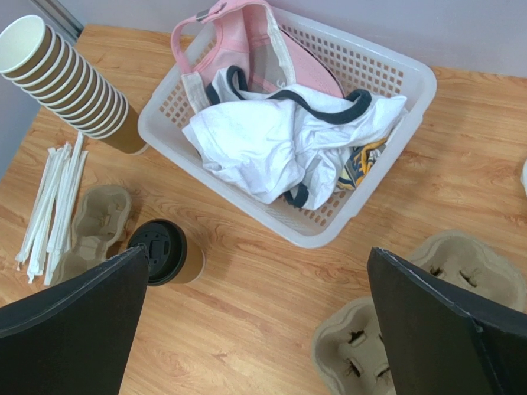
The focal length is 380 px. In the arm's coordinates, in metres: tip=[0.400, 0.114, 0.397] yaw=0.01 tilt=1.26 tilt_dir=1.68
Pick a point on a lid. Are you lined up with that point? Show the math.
Lid: at (159, 234)
Going straight down, the gripper lands at: (336, 318)
Gap right in the picture ≈ -0.219 m
Gap up in the picture ≈ 0.111 m
Picture right, in the arm's axes = (cos(yaw), sin(yaw)) = (cos(0.01), sin(0.01)) = (1.000, 0.010)
Picture up, in the arm's axes = (-sin(yaw), cos(yaw)) = (-0.010, 1.000)
Move = gap right * picture right + gap up * picture up = -0.219 * (1.000, 0.010) + 0.111 * (-0.010, 1.000) = (-0.220, 0.109) m
Target = tip + move = (0.400, 0.114) + (-0.220, 0.109) = (0.180, 0.223) m
Distance to move = sqrt((-0.220)^2 + 0.109^2) = 0.246 m
Lined up (within 0.02 m)? 0.246 >= 0.02, so no
